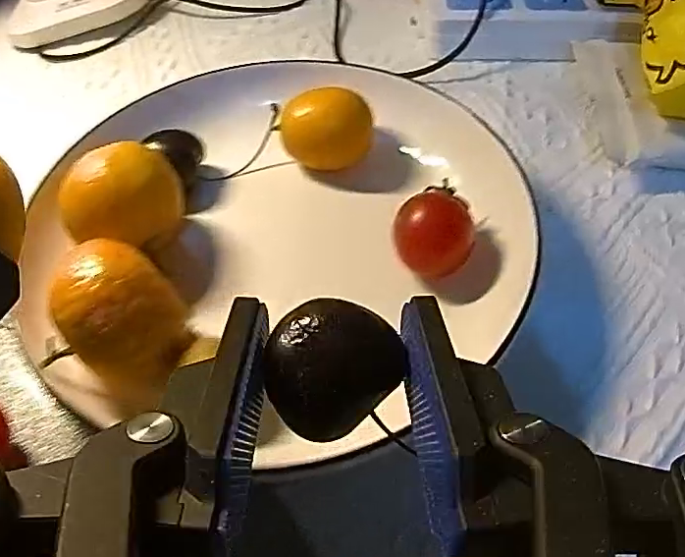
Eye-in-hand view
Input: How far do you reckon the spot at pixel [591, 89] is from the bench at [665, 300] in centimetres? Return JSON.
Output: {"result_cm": 10.8}
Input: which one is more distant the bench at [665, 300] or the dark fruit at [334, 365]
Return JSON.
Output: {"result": "bench"}
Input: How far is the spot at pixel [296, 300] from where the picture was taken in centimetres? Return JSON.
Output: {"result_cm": 20.1}
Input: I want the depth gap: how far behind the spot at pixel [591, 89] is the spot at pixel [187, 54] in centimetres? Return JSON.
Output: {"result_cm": 6.0}
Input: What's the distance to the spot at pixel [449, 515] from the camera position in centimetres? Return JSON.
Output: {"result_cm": 7.7}
